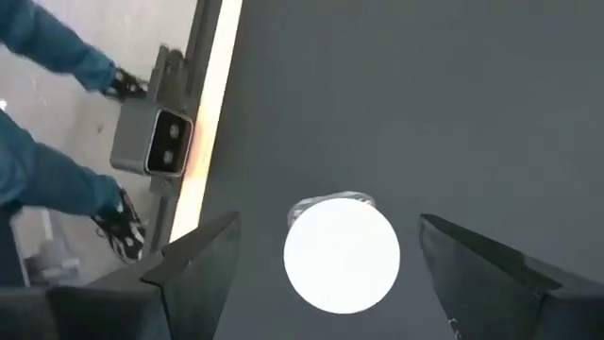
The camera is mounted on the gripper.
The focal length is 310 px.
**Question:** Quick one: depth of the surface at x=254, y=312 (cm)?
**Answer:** 22.7 cm

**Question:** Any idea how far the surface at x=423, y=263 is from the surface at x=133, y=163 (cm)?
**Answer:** 20.5 cm

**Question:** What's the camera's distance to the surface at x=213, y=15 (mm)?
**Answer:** 239 mm

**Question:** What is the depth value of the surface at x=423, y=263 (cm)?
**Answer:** 22.0 cm

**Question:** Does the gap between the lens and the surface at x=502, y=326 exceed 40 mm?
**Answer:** yep

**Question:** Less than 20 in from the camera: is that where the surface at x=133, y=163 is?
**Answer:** yep

